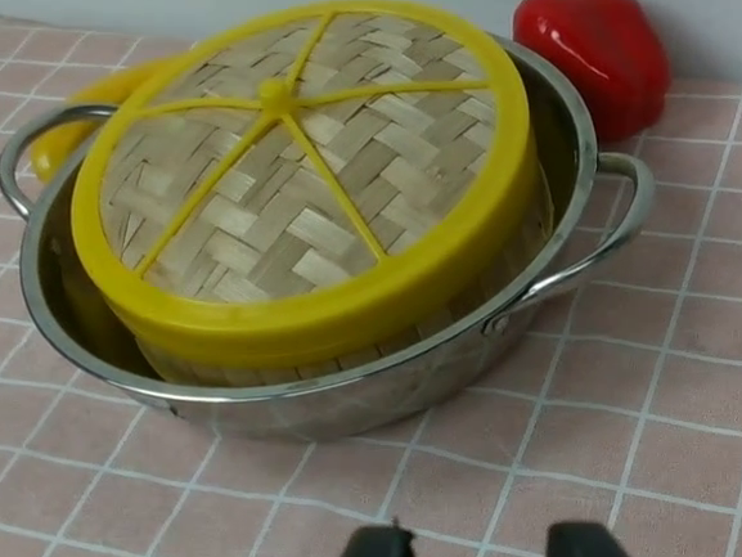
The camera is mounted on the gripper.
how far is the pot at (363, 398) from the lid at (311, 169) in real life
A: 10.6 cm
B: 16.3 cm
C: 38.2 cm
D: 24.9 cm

A

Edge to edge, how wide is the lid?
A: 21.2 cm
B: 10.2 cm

A

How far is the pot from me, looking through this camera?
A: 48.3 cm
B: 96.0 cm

A

